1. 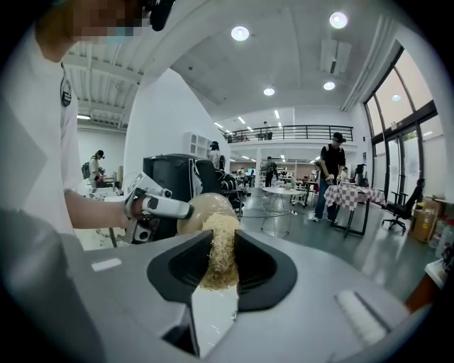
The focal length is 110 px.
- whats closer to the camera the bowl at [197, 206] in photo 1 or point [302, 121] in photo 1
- The bowl at [197, 206] in photo 1
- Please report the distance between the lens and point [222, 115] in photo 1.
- 7.76 m
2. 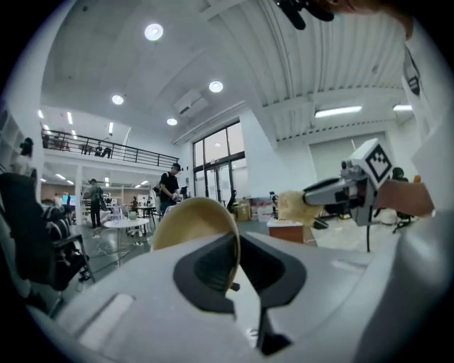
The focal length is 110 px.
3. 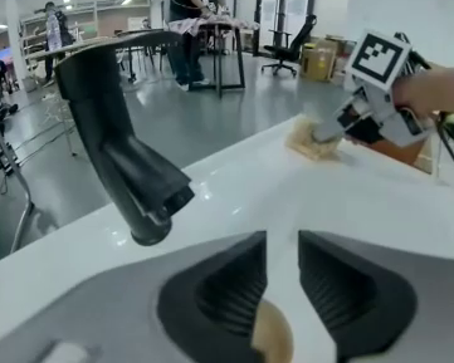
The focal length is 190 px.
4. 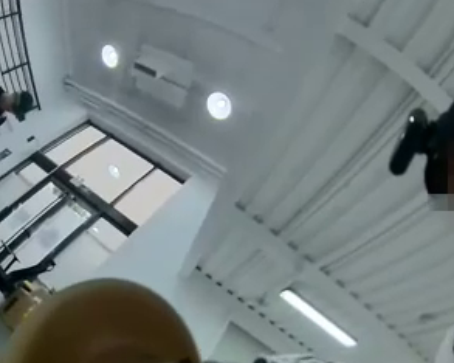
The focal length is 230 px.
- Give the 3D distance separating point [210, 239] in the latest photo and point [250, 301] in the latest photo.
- 1.77 m
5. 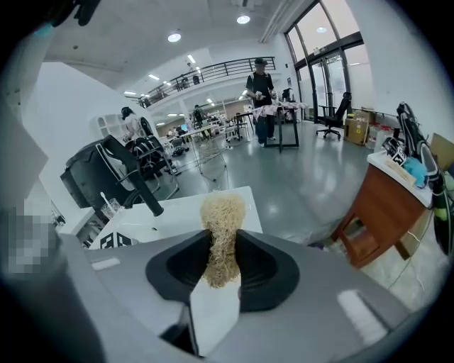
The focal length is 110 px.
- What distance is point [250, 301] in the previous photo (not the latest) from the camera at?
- 3.80 m
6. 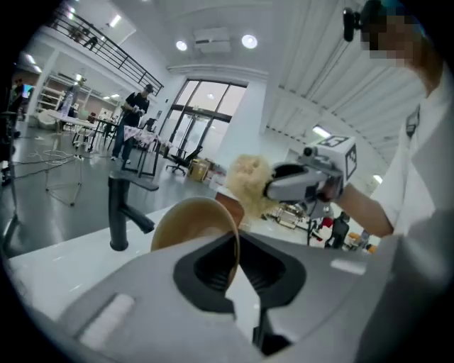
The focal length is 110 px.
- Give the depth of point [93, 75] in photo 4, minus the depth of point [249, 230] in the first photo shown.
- 4.60 m
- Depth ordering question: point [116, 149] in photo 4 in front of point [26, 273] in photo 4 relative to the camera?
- No
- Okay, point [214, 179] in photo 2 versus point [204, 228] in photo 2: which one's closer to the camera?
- Point [204, 228] in photo 2
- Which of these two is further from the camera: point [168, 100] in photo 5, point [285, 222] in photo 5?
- Point [168, 100] in photo 5
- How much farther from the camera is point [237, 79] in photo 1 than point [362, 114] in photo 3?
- 4.32 m
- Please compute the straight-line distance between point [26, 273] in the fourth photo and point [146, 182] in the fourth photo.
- 3.50 m
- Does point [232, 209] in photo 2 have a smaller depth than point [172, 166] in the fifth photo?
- No
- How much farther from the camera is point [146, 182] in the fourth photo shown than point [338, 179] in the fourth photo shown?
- 3.46 m
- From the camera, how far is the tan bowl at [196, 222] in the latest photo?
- 0.13 m
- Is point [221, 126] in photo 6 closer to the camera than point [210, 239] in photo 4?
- No
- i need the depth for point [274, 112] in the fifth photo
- 1.26 m
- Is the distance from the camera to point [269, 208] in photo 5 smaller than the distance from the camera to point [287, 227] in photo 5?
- No
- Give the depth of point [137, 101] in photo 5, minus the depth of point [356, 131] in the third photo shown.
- 4.57 m
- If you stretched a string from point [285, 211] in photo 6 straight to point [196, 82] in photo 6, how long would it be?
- 7.48 m
